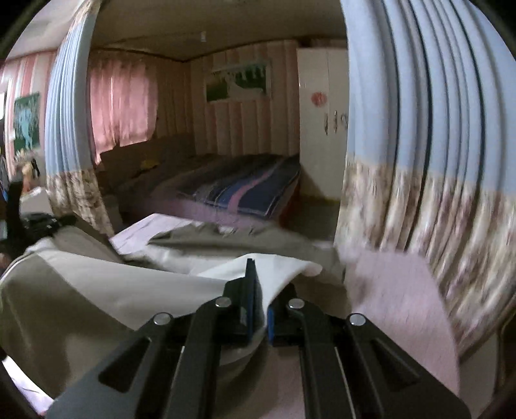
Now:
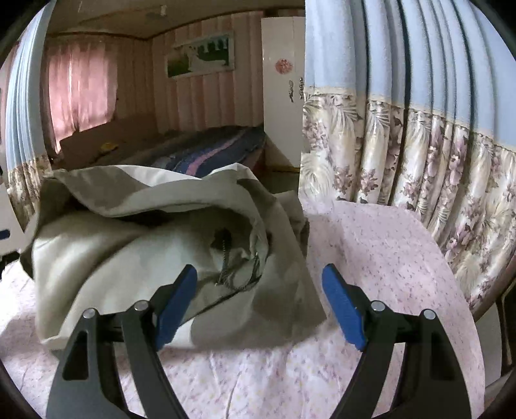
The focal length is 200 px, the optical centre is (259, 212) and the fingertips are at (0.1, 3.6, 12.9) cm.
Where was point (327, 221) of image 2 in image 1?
[355, 265]
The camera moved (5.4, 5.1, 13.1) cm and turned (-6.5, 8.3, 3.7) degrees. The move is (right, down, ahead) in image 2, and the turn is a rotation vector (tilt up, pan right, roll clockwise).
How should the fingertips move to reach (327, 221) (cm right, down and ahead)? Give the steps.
In image 1: (355, 265)
Lens distortion: too large to triangulate
Depth ≈ 33.8 cm
Right of the camera ≈ 11.9 cm
Down from the camera ≈ 1.7 cm
From the fingertips = (right, down, depth) − fingertips = (11.9, 1.7, 33.8) − (0.1, 3.6, 12.9) = (11.8, -1.9, 20.9) cm
Between the fingers? no
